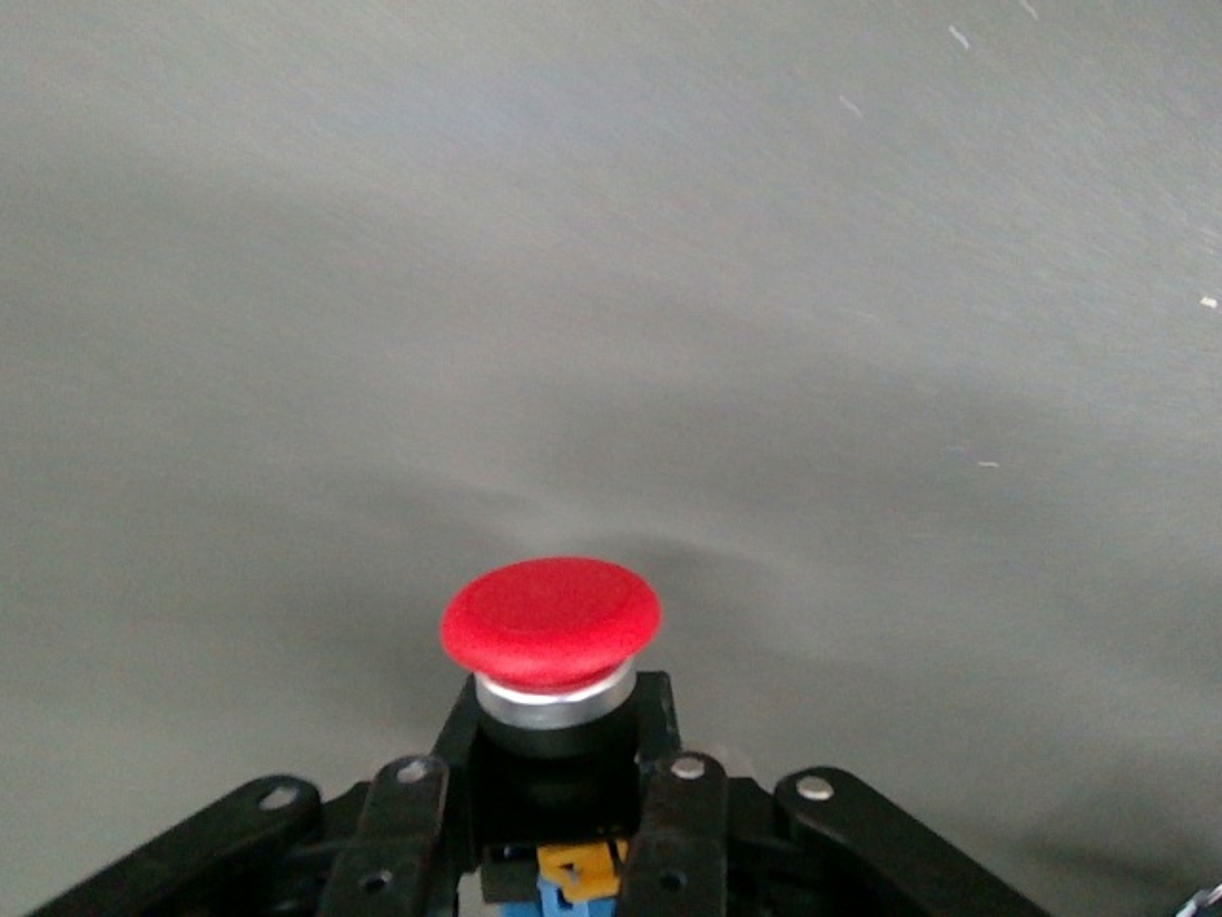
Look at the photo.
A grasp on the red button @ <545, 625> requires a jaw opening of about 38 mm.
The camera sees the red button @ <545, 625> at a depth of 124 mm.
